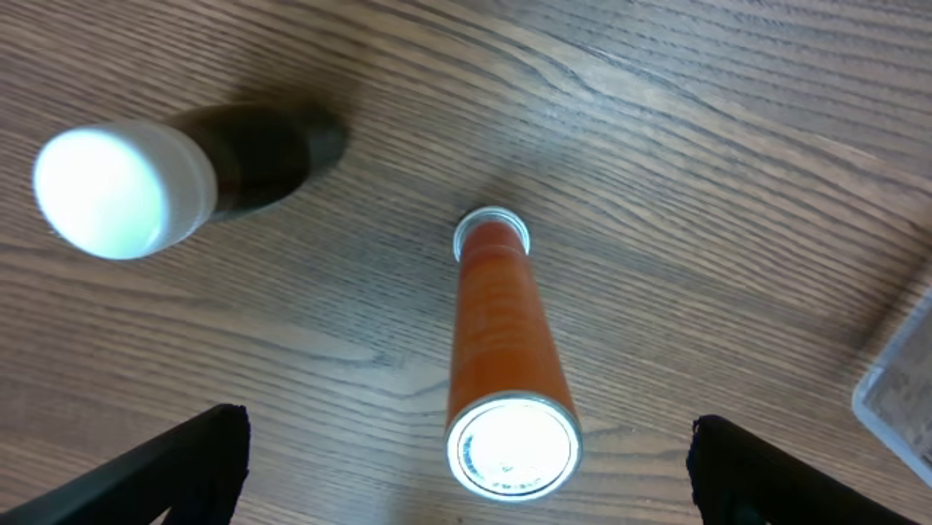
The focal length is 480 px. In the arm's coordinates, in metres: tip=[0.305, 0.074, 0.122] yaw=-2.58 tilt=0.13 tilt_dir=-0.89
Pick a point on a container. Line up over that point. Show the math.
Container: pixel (513, 423)
Going straight down, the gripper lands at: (464, 431)
Gap right in the picture ~ 0.010 m
Gap up in the picture ~ 0.006 m
Picture right, in the arm's axes = (cos(yaw), sin(yaw)) = (cos(-2.58), sin(-2.58)) = (-0.846, -0.533)
Picture up, in the arm's axes = (-sin(yaw), cos(yaw)) = (0.533, -0.846)
Move = gap right * picture right + gap up * picture up = 0.010 * (-0.846, -0.533) + 0.006 * (0.533, -0.846) = (-0.005, -0.010) m
New position = tip + move = (0.305, 0.074) + (-0.005, -0.010) = (0.300, 0.064) m
Distance to move = sqrt((-0.005)**2 + (-0.010)**2) = 0.011 m
Lined up before the move (within 0.02 m)? 0.011 < 0.02, so yes
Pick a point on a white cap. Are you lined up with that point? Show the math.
White cap: pixel (124, 181)
Going straight down, the gripper lands at: (464, 431)
Gap right in the picture ~ -0.072 m
Gap up in the picture ~ 0.047 m
Picture right, in the arm's axes = (cos(yaw), sin(yaw)) = (cos(-2.58), sin(-2.58)) = (-0.846, -0.533)
Picture up, in the arm's axes = (-sin(yaw), cos(yaw)) = (0.533, -0.846)
Move = gap right * picture right + gap up * picture up = -0.072 * (-0.846, -0.533) + 0.047 * (0.533, -0.846) = (0.086, -0.001) m
New position = tip + move = (0.305, 0.074) + (0.086, -0.001) = (0.391, 0.073) m
Distance to move = sqrt(0.086**2 + (-0.001)**2) = 0.086 m
Lined up (within 0.02 m)? 0.086 >= 0.02, so no
